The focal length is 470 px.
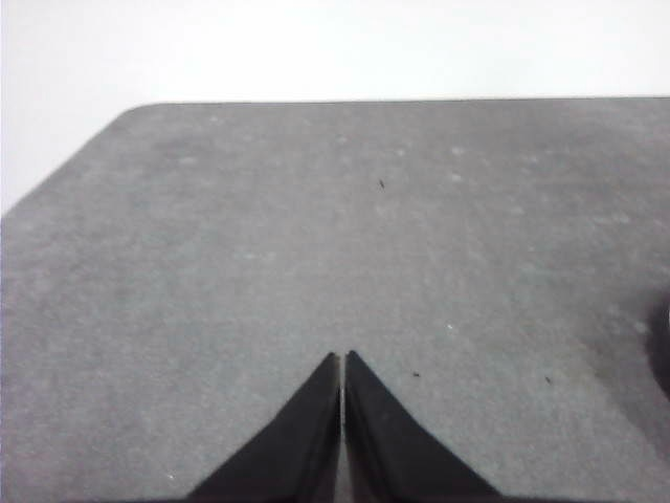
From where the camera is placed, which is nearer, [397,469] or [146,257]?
[397,469]

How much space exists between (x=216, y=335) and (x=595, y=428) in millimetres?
216

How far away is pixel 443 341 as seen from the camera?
290 mm

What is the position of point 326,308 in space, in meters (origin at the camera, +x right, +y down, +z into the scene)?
(-0.011, 0.038, 0.317)

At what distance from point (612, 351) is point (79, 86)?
72.7 cm

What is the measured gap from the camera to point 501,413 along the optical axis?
9.71 inches

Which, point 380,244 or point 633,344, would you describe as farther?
point 380,244

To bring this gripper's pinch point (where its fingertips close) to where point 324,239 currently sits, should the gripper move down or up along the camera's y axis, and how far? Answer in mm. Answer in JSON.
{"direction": "up", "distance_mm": 40}

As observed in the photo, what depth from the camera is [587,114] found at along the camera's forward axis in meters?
0.648

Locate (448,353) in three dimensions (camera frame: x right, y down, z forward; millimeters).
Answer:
(62, 60, 282)

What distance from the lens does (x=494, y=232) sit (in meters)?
0.397

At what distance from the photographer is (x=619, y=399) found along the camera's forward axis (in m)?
0.253

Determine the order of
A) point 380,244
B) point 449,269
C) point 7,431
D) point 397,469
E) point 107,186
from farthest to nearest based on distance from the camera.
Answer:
point 107,186, point 380,244, point 449,269, point 7,431, point 397,469

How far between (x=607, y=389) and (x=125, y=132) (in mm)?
589

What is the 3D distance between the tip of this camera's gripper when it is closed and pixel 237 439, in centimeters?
13.9

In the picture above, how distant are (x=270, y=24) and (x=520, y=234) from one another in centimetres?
45.7

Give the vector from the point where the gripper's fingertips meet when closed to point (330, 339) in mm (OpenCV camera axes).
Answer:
(-9, 24, 170)

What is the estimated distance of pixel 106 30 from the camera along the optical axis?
64.2 cm

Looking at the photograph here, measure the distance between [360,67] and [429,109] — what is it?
116 millimetres

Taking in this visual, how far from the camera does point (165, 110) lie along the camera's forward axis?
26.70 inches

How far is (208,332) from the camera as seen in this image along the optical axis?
298 mm

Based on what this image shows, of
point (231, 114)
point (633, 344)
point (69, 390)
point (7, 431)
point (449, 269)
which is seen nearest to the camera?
point (7, 431)

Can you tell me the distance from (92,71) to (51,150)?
146 millimetres

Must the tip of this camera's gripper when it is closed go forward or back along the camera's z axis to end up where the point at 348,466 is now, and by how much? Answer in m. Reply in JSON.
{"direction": "forward", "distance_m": 0.101}

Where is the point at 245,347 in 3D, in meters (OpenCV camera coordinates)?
(-0.059, 0.058, 0.287)

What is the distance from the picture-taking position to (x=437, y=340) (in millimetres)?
291

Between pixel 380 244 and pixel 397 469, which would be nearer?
pixel 397 469
